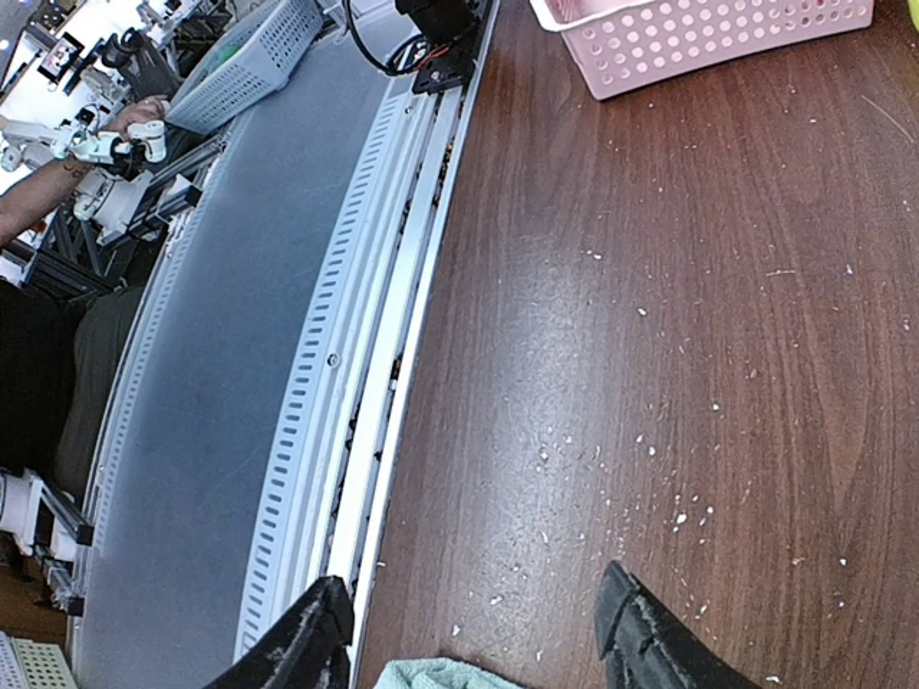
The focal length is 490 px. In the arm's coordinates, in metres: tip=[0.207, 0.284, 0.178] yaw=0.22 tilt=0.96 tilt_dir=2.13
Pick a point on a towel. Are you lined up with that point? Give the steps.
Towel: pixel (438, 673)
Where the gripper would land if lowered straight down: (612, 575)
Offset right in the image ≈ -0.096 m
Offset up in the image ≈ -0.054 m
Image right, in the arm's axes = (cos(yaw), sin(yaw)) = (cos(0.22), sin(0.22)) = (0.976, 0.218)
Image up, in the arm's axes = (-sin(yaw), cos(yaw)) = (-0.218, 0.976)
Move = offset right × image right + offset up × image up = -0.096 × (0.976, 0.218) + (-0.054) × (-0.218, 0.976) = (-0.082, -0.074) m
Goal = tip + move = (0.207, 0.284) + (-0.082, -0.074) = (0.125, 0.210) m
Length of the move = √((-0.082)² + (-0.074)²) = 0.110 m
Lined up (within 0.02 m)? 0.110 ≥ 0.02, so no
